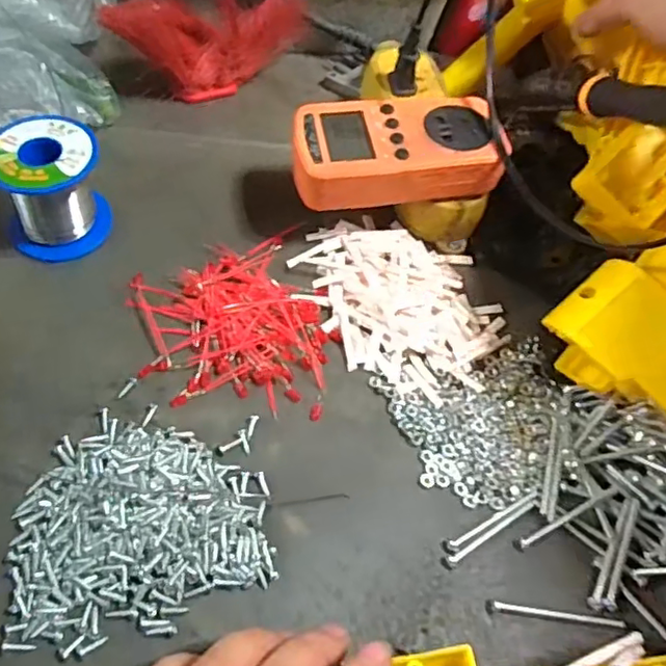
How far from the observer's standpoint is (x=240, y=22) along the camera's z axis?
0.447m

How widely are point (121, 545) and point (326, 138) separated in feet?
0.829

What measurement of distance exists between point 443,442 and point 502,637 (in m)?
0.093

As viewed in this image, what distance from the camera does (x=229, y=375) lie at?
342 mm

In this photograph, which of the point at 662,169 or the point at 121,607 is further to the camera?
the point at 662,169

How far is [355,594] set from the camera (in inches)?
11.77

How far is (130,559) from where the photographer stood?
0.275 m

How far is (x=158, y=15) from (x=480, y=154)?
247 mm

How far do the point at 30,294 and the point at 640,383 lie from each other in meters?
0.334

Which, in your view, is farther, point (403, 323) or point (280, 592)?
point (403, 323)

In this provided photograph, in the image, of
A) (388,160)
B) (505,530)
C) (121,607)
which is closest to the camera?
(121,607)

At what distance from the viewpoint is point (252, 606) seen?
0.929 ft

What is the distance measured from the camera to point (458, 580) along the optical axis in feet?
1.019

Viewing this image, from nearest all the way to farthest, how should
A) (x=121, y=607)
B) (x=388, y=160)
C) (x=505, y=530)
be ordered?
(x=121, y=607)
(x=505, y=530)
(x=388, y=160)

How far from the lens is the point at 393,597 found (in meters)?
0.302

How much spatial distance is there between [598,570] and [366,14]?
43.7 cm

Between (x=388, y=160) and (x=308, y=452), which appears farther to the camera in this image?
(x=388, y=160)

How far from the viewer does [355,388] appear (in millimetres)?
356

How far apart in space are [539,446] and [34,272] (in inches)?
12.28

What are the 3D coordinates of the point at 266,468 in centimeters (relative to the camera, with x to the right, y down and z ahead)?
(-3.7, 7.0, 32.0)

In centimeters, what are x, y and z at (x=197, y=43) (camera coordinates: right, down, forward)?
(-10.8, -22.9, 45.6)

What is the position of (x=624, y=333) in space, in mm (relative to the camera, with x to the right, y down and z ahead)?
(138, -1, 319)

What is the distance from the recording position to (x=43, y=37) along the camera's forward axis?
0.395 meters
